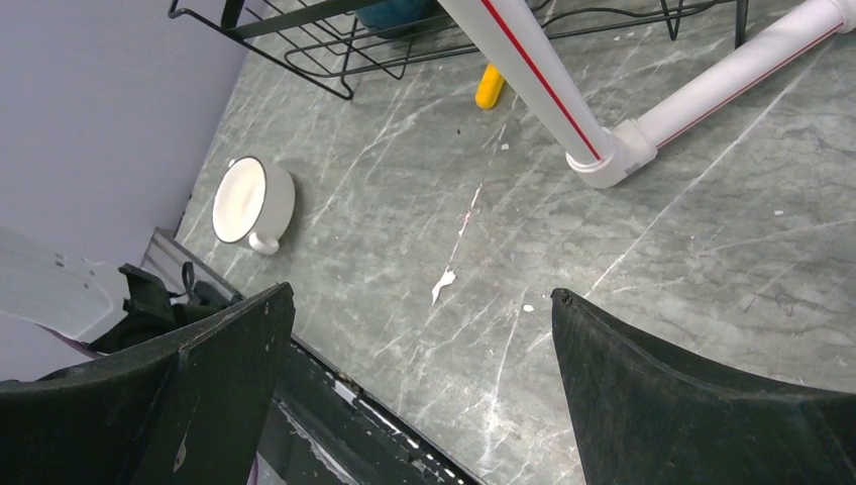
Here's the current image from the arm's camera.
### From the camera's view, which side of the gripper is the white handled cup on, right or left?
Left

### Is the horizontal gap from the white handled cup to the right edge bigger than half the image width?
Yes

